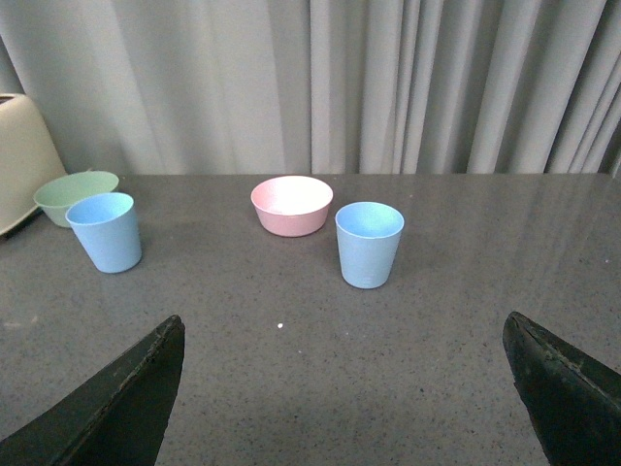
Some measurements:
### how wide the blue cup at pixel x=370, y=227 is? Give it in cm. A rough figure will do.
7

